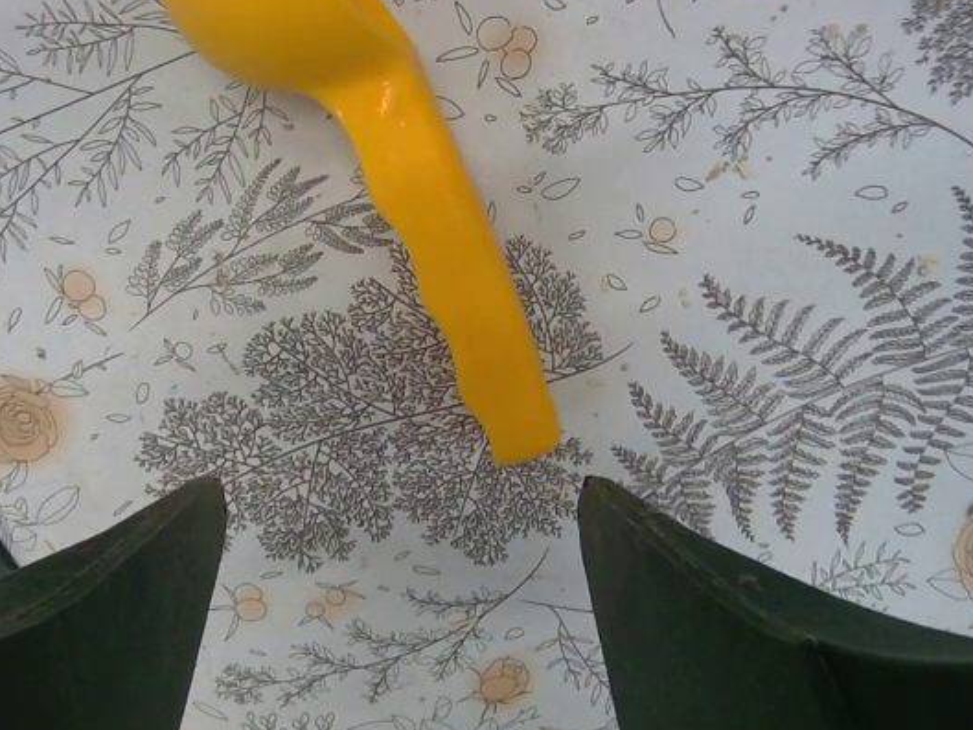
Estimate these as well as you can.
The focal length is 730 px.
Compared with the fingertips, the yellow scoop sits off to the side by 0.024 metres left.
Only counting the approach direction, the yellow scoop is forward of the fingertip plane by 0.077 metres.
